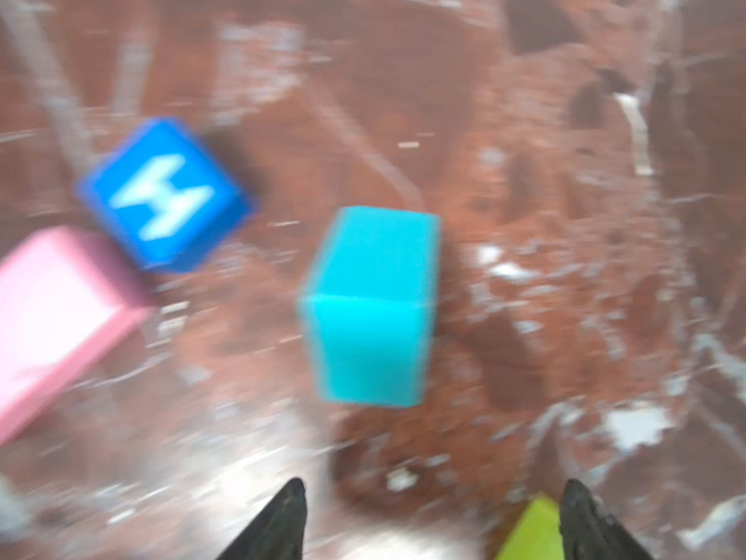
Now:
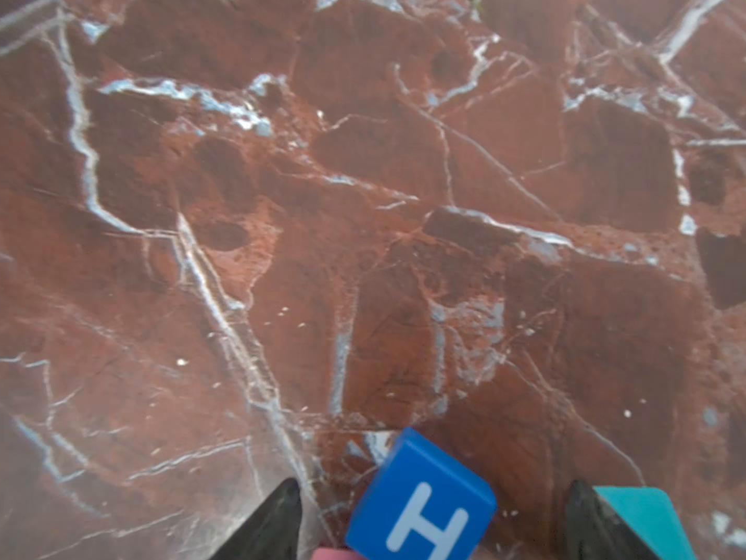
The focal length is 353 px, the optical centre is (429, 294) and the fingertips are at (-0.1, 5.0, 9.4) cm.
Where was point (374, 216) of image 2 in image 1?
out of view
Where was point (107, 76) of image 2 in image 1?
out of view
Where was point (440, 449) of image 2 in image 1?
[203, 144]
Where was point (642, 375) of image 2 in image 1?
[427, 111]
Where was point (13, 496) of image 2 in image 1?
out of view
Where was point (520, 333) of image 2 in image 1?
[313, 59]
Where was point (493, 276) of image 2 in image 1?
[291, 3]
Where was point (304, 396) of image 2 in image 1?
[96, 96]
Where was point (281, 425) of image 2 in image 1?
[70, 122]
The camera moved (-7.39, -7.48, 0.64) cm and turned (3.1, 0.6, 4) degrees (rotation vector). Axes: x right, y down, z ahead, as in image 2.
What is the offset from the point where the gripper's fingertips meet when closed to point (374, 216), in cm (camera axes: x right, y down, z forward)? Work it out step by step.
In image 1: out of view, so can't triangulate
Depth by eye ~ 11.4 cm
Right of the camera ~ -1.8 cm
Down from the camera ~ -2.3 cm
Offset = (right, down, depth) - fingertips = (-1.8, -2.3, 11.4) - (-0.1, 5.0, 9.4) = (-1.7, -7.3, 2.0) cm
Between the fingers? no
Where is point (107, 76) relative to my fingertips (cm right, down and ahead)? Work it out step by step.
In image 1: out of view, so can't triangulate
Depth by eye ~ 11.4 cm
Right of the camera ~ -10.4 cm
Down from the camera ~ -6.6 cm
Offset = (right, down, depth) - fingertips = (-10.4, -6.6, 11.4) - (-0.1, 5.0, 9.4) = (-10.3, -11.6, 2.0) cm
Between the fingers? no
